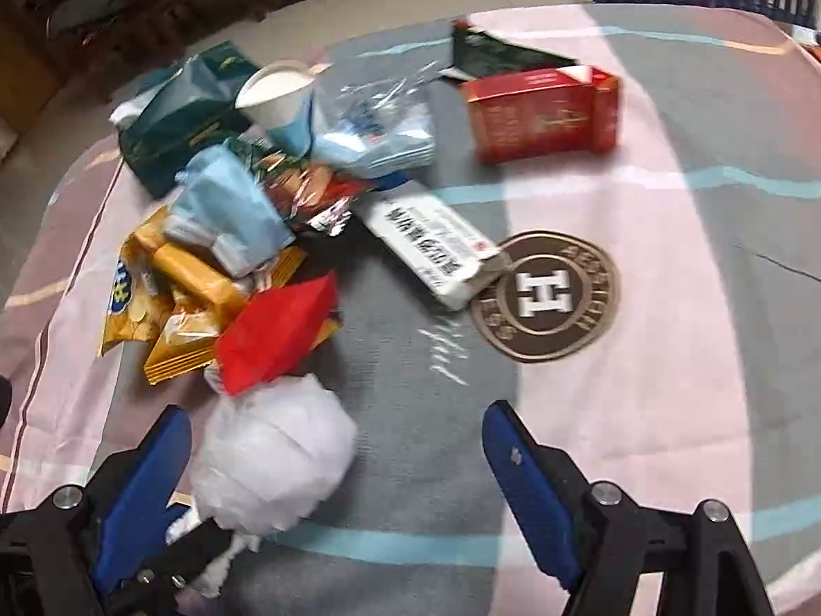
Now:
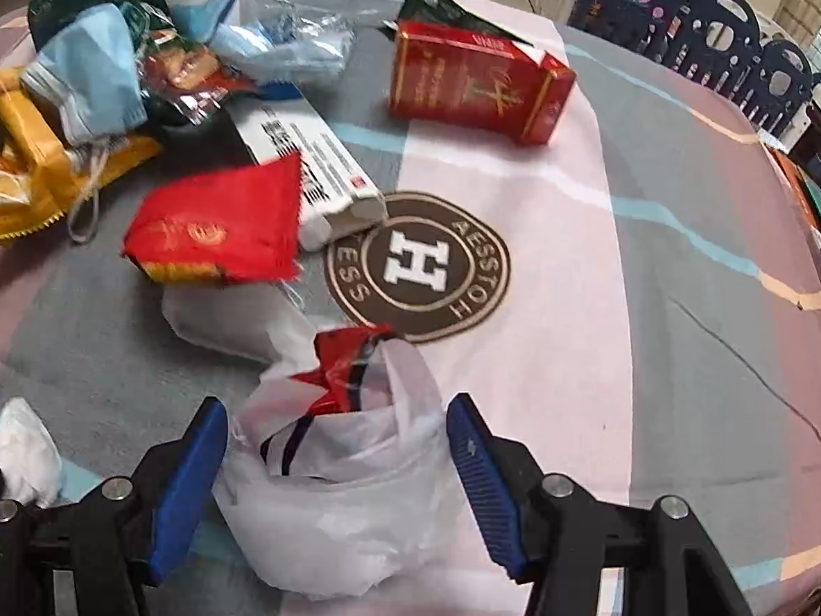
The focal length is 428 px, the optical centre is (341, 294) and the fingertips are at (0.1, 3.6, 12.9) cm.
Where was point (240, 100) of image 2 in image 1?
[360, 198]
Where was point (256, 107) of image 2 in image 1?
[375, 199]
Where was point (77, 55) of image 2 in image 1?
[213, 203]
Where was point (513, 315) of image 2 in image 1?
[628, 314]
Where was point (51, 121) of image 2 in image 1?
[210, 262]
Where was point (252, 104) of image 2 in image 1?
[372, 197]
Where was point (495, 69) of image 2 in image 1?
[555, 101]
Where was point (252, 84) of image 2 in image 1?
[364, 183]
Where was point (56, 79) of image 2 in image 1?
[200, 226]
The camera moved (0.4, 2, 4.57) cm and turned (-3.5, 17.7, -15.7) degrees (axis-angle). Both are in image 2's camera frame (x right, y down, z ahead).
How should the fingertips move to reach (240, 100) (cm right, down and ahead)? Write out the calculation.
Same point in image 1: (360, 198)
Lens distortion: too large to triangulate
Depth by eye ≈ 20.3 cm
Right of the camera ≈ -5.3 cm
Down from the camera ≈ -10.1 cm
Offset = (right, down, depth) − fingertips = (-5.3, -10.1, 20.3) − (0.1, 3.6, 12.9) = (-5.4, -13.7, 7.4) cm
Would the fingertips close on that exact spot? no
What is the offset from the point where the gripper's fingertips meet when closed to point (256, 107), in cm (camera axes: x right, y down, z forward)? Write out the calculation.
Same point in image 1: (375, 199)
Lens distortion: too large to triangulate
Depth by eye ≈ 20.0 cm
Right of the camera ≈ -4.3 cm
Down from the camera ≈ -9.6 cm
Offset = (right, down, depth) − fingertips = (-4.3, -9.6, 20.0) − (0.1, 3.6, 12.9) = (-4.4, -13.2, 7.1) cm
Would the fingertips close on that exact spot? no
